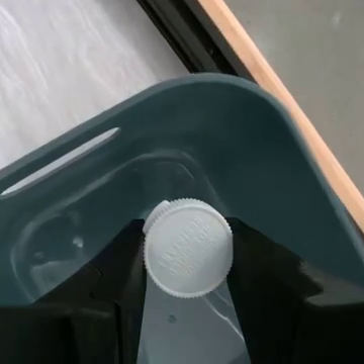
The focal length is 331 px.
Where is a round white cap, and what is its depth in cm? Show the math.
Position in the image: (186, 248)
Endpoints: (188, 198), (188, 297)
Size in the image = 297 − 198 = 99 px
True size ≈ 2.7 cm
Distance from the camera = focal length × true size / size in the image = 331 × 2.7 / 99 = 9.0 cm
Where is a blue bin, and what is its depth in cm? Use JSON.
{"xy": [141, 152], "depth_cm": 17.4}
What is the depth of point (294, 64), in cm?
104.1
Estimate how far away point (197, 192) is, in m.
0.182
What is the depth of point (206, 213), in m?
0.092
